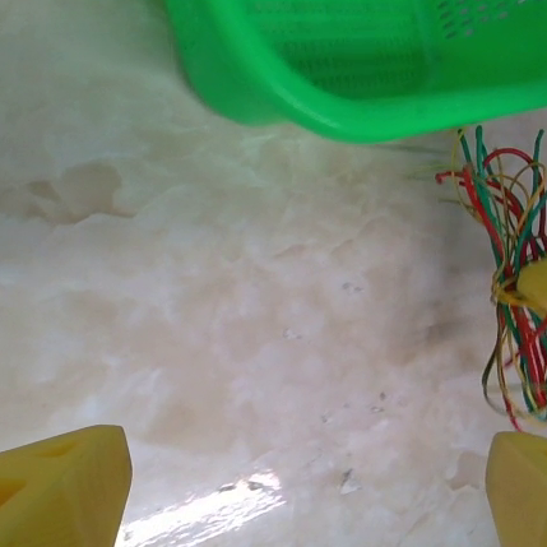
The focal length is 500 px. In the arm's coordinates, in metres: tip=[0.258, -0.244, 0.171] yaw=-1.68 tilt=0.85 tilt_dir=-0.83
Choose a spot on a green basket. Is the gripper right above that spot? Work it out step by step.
Green basket: at (357, 50)
Going straight down, the gripper lands at: (93, 388)
Error right in the image: about 0.145 m
Error up in the image: about 0.207 m
Image right, in the arm's axes = (cos(yaw), sin(yaw)) = (cos(-1.68), sin(-1.68)) = (-0.109, -0.994)
Image up, in the arm's axes = (-sin(yaw), cos(yaw)) = (0.994, -0.109)
Move = error right * image right + error up * image up = 0.145 * (-0.109, -0.994) + 0.207 * (0.994, -0.109) = (0.190, -0.167) m
New position = tip + move = (0.258, -0.244) + (0.190, -0.167) = (0.448, -0.411) m
Length of the move = sqrt(0.190^2 + (-0.167)^2) = 0.253 m
Lined up (within 0.02 m)? 0.253 >= 0.02, so no
